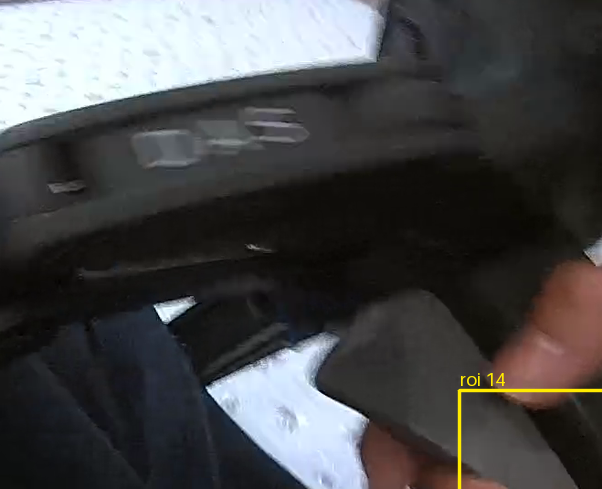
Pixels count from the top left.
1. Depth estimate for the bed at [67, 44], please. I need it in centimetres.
72.9
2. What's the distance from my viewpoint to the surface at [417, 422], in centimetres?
12.2
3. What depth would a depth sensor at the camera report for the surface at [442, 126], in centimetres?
10.2
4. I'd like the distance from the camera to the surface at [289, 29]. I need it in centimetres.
94.4
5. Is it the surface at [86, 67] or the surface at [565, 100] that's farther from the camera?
surface at [86, 67]
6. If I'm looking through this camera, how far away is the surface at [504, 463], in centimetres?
12.1
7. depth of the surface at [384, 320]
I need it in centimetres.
12.7
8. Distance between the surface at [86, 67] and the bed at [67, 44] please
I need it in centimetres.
8.2
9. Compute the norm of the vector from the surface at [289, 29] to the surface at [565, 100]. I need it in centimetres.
89.3
